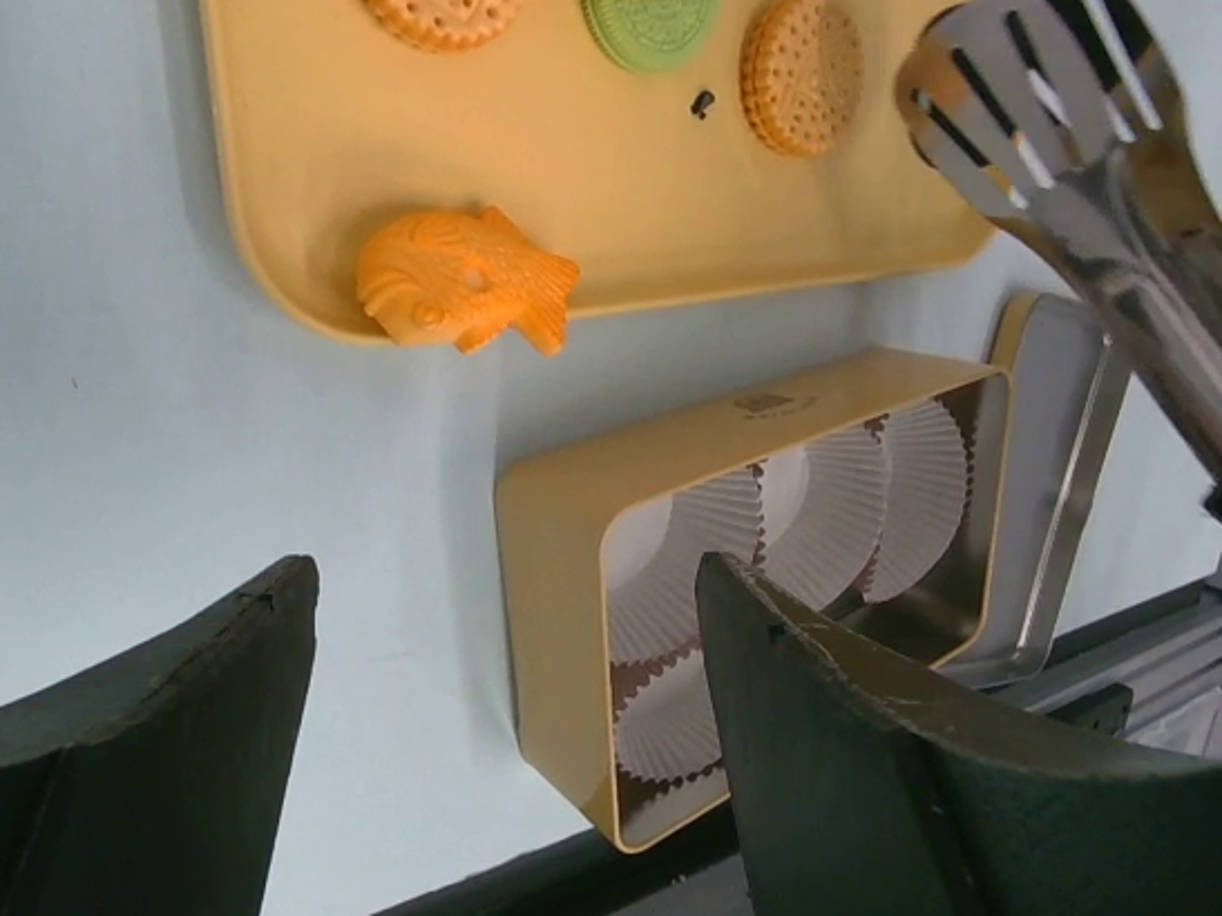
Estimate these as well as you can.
If the robot picked up the paper cup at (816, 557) and set it down at the orange fish-shaped snack, would the object move farther from the camera or closer to the camera? closer
Is the orange fish-shaped snack less than 2 centimeters wide from edge to edge? True or false? false
To get the tray at (351, 128) over to the paper cup, would it have to go right or left in the image? right
Would a person carrying the paper cup over to the orange fish-shaped snack have to move it toward the right or the left side of the photo? left
To put the tray at (351, 128) at the orange fish-shaped snack, which way in the frame must it move? Answer with up or down. down
Measured from the camera, is the paper cup closer or farther than the tray at (351, 128)? farther
Vertically in the frame, which direction is the paper cup from the tray at (351, 128): down or up? down
